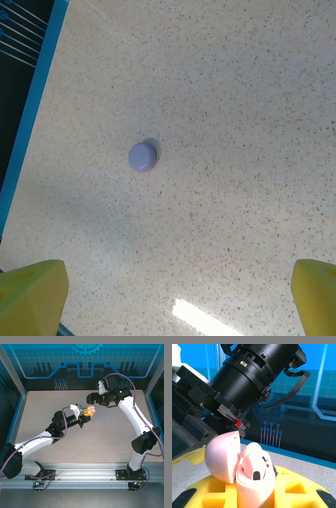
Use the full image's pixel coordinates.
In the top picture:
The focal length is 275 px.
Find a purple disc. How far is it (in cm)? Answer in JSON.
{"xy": [142, 156], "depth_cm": 43.9}
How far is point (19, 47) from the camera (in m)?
0.641
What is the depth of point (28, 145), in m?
0.637
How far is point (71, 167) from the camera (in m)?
0.552
